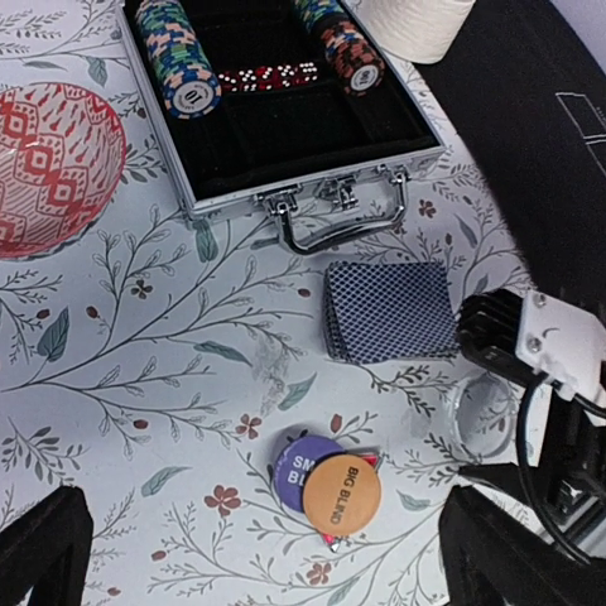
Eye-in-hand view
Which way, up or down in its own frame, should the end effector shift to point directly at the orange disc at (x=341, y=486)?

down

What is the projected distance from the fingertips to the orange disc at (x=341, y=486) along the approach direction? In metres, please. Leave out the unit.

0.095

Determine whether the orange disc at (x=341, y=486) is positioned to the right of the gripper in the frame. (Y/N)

Y

